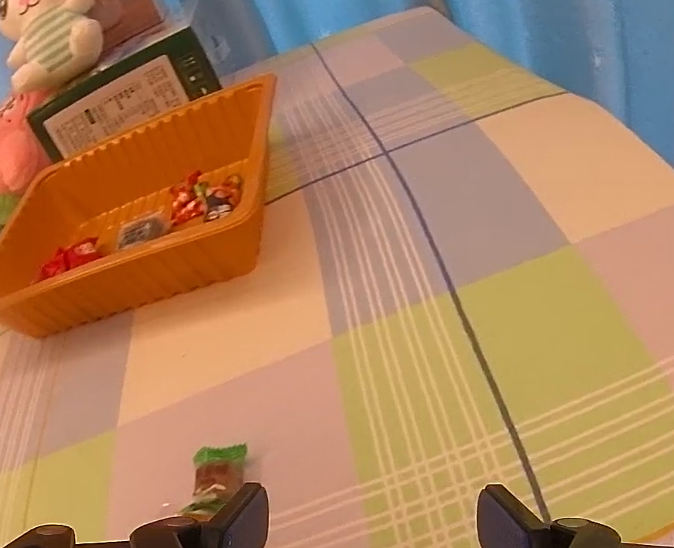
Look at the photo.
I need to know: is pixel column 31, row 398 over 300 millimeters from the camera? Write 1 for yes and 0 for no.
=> 1
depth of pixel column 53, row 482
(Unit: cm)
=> 31.8 centimeters.
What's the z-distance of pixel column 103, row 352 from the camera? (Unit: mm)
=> 396 millimeters.
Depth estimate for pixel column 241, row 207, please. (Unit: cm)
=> 34.4 centimeters.
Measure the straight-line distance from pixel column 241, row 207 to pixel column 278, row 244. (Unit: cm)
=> 7.6 centimeters.
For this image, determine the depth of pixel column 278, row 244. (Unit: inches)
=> 16.4 inches.
